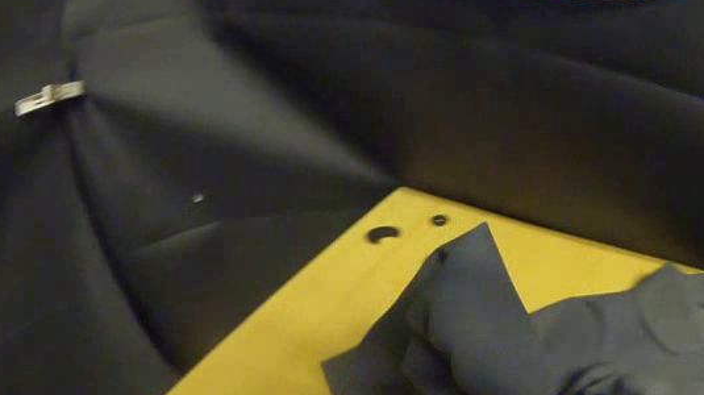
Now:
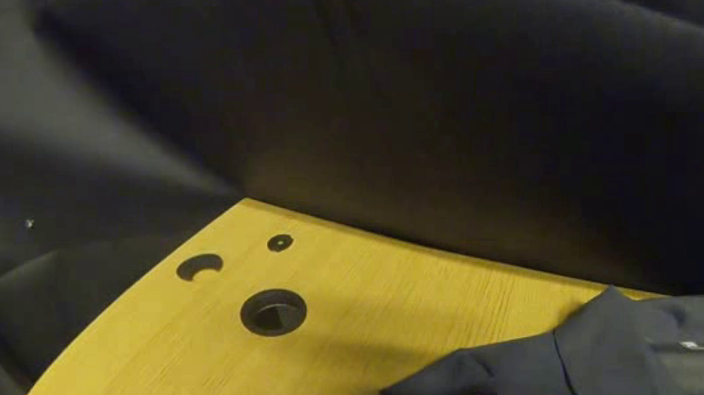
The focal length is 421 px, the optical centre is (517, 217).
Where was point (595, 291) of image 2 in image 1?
[658, 265]
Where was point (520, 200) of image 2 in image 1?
[615, 201]
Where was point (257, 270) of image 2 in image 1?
[425, 239]
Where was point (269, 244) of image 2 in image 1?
[431, 221]
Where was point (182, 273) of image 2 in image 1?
[369, 239]
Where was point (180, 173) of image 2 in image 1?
[353, 165]
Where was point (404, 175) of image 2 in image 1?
[543, 181]
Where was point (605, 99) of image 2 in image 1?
[673, 146]
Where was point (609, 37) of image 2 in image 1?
[678, 114]
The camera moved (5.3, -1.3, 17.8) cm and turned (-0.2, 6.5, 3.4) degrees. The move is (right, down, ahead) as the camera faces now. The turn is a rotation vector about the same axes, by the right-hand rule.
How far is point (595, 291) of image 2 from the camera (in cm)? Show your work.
In image 1: (658, 265)
Lens distortion: too large to triangulate
Depth: about 34.0 cm
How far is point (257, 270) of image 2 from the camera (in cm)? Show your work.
In image 1: (425, 239)
Lens distortion: too large to triangulate
Depth: about 29.0 cm
